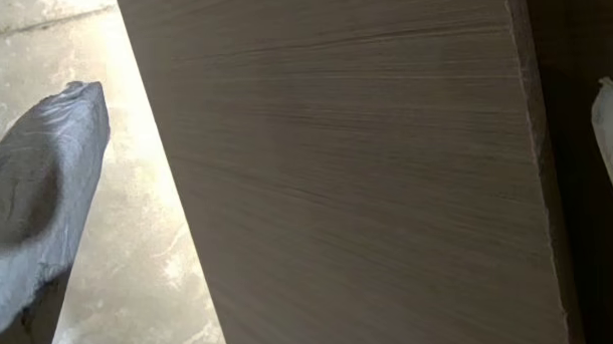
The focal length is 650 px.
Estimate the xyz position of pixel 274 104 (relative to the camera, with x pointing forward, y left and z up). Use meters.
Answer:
(0.207, 0.010, 0.022)

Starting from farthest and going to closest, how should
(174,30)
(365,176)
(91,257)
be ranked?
(91,257), (174,30), (365,176)

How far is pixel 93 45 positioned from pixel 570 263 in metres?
0.428

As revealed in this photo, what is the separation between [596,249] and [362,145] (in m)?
0.064

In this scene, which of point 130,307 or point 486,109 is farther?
point 130,307

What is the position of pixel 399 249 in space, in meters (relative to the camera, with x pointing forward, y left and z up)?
(0.177, -0.025, -0.021)

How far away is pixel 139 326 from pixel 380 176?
0.412m

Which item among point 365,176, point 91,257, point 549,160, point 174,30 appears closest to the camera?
point 549,160

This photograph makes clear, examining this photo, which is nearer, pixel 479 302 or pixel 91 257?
pixel 479 302

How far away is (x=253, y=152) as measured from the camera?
23.4cm

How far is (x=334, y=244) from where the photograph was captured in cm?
20.8

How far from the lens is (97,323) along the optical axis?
514 mm

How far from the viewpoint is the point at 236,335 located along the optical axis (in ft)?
1.103

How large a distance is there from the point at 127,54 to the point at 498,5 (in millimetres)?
422

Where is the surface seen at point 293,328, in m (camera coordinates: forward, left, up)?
(0.262, 0.005, -0.062)

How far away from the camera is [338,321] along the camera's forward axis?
8.87 inches

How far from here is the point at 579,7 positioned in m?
0.122

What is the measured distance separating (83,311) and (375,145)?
40.6 cm

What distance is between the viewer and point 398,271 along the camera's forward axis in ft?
0.596

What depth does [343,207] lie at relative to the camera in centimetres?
19.4

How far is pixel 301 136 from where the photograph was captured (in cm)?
20.0

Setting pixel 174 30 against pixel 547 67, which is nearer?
pixel 547 67
